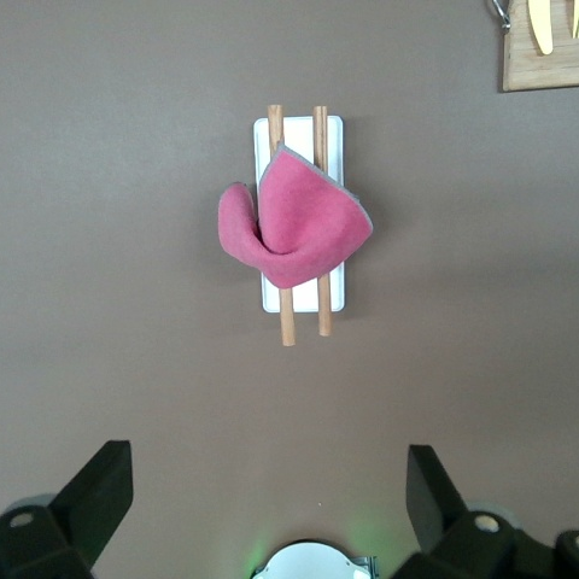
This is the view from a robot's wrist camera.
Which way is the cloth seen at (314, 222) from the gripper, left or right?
right

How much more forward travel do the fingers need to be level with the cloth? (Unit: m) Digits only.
0.308

